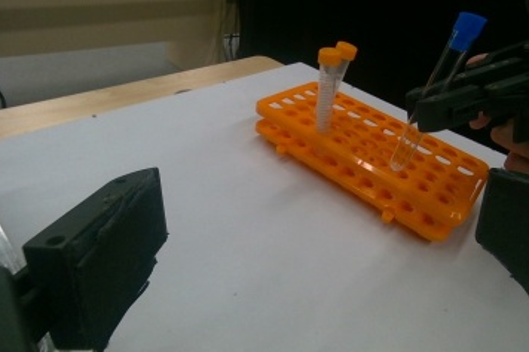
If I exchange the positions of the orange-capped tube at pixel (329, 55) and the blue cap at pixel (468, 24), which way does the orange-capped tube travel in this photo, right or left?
right

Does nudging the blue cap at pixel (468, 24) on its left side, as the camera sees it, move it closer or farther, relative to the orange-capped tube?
farther

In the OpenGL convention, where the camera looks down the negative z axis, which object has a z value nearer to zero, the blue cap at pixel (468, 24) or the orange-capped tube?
the blue cap

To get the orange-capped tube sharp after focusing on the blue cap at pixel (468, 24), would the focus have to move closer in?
no

